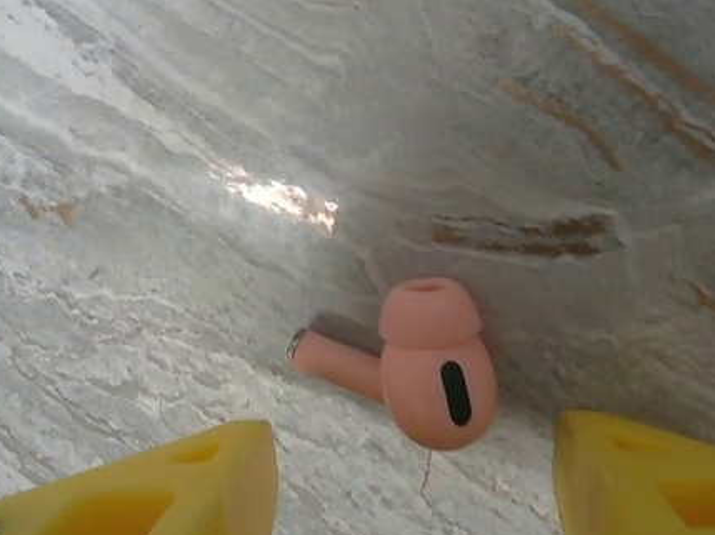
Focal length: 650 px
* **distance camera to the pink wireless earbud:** 3 inches
